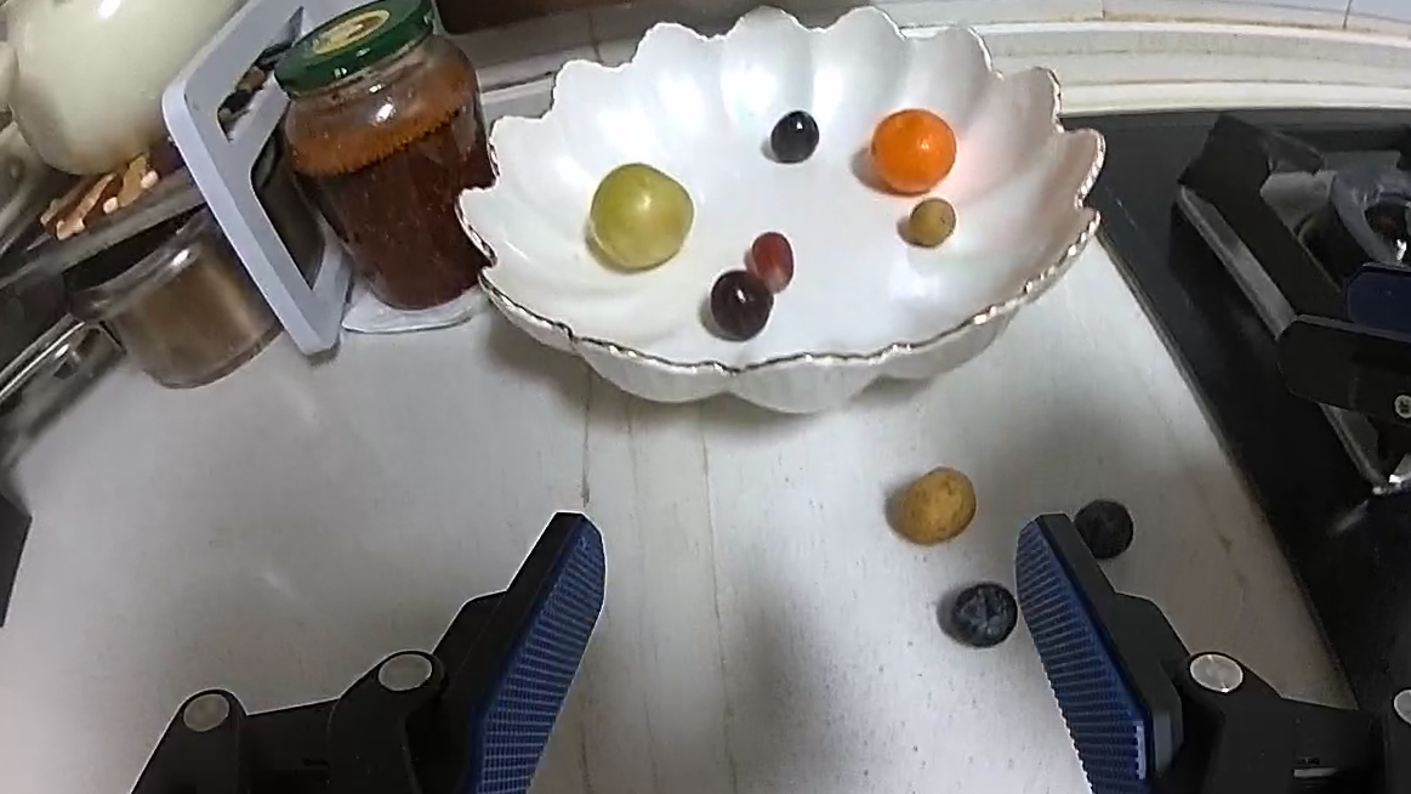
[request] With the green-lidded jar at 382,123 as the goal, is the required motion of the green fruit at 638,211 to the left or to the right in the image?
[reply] left
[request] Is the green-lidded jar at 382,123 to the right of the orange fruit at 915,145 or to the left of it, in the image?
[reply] left
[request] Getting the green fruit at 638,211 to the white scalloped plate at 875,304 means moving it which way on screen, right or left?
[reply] right
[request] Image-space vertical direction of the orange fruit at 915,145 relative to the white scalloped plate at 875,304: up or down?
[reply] up
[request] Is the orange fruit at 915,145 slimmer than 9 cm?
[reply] Yes.
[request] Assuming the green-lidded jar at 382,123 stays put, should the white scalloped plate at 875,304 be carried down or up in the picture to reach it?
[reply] up
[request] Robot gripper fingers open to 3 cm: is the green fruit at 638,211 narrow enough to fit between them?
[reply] No.
